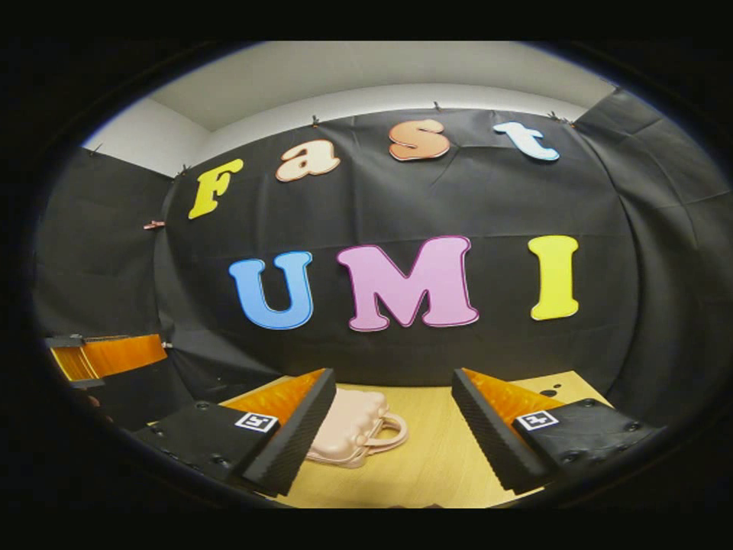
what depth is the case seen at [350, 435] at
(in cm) 32.4 cm
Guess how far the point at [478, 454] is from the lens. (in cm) 30.0 cm
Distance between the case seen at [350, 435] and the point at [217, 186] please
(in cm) 93.8 cm
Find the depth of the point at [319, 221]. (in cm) 66.3 cm
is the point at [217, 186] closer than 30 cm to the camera nope
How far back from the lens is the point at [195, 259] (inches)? 25.8 in
